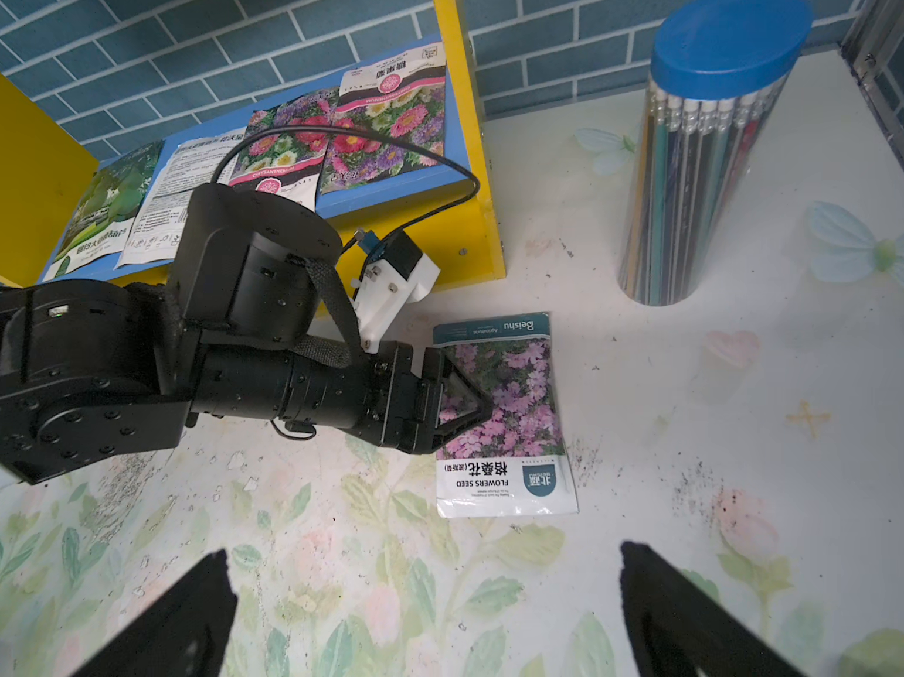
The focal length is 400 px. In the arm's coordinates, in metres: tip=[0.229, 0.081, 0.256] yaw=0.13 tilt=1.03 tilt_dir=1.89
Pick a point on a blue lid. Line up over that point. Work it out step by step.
Blue lid: at (728, 45)
Spot straight below the gripper: (517, 582)
Offset right in the image ≈ 0.152 m
Offset up in the image ≈ 0.220 m
Image right, in the arm's axes = (cos(yaw), sin(yaw)) = (cos(0.13), sin(0.13)) = (0.992, 0.130)
Image up, in the arm's axes = (-sin(yaw), cos(yaw)) = (-0.130, 0.992)
Move = offset right × image right + offset up × image up = 0.152 × (0.992, 0.130) + 0.220 × (-0.130, 0.992) = (0.122, 0.238) m
New position = tip + move = (0.229, 0.081) + (0.122, 0.238) = (0.351, 0.319) m
Length of the move = √(0.122² + 0.238²) = 0.267 m
Lined up already (within 0.02 m)? 0.267 ≥ 0.02, so no
